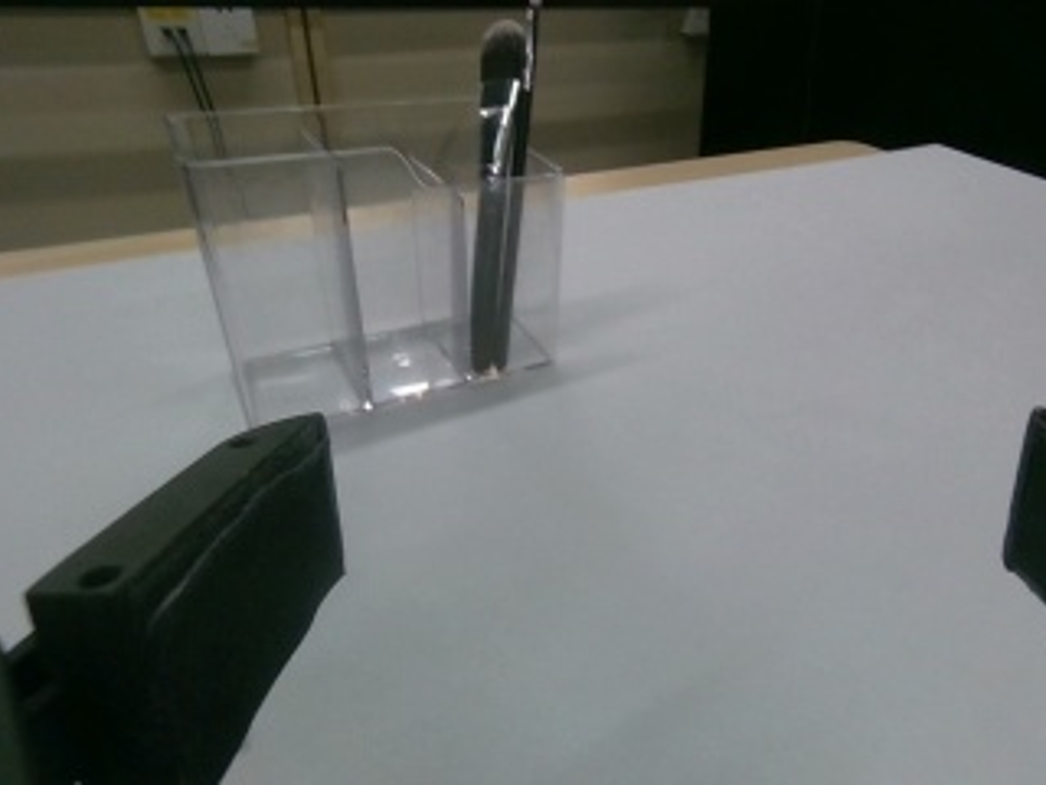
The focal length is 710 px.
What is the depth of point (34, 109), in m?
1.114
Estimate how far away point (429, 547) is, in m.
0.219
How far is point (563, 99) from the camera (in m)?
1.675
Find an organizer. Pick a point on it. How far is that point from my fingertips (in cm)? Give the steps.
Where the fingertips would meet: pixel (667, 432), depth ≈ 11.2 cm
Organizer: pixel (335, 188), depth ≈ 22.3 cm
Forward = object depth − fingertip depth = 22.3 − 11.2 = 11.1 cm
Right of the fingertips ≈ -9.4 cm
Down from the fingertips ≈ -7.1 cm
Straight-line distance = √(forward² + right² + down²) = √(11.1² + (-9.4)² + (-7.1)²) = 16.2 cm
